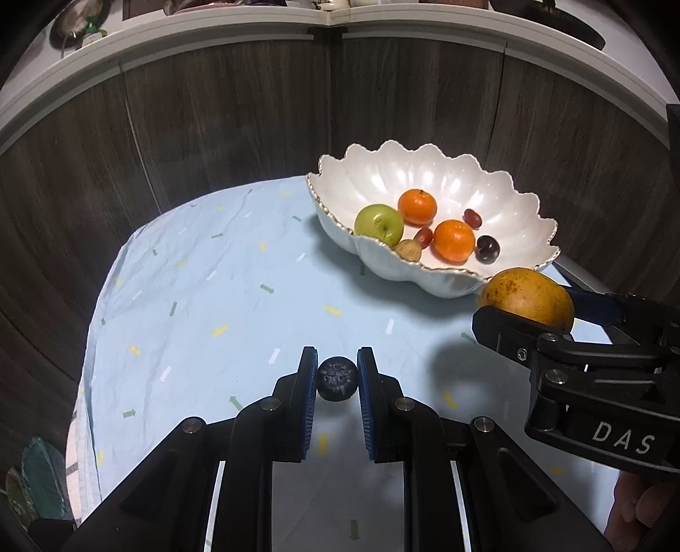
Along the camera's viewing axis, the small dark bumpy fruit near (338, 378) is 11.0 cm out.
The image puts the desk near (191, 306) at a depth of 22.3 cm.
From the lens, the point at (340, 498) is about 12.4 cm away.
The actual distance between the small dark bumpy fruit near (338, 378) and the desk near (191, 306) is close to 18.1 cm.
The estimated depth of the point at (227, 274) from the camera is 25.2 cm.
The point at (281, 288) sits 24.0 cm from the camera.
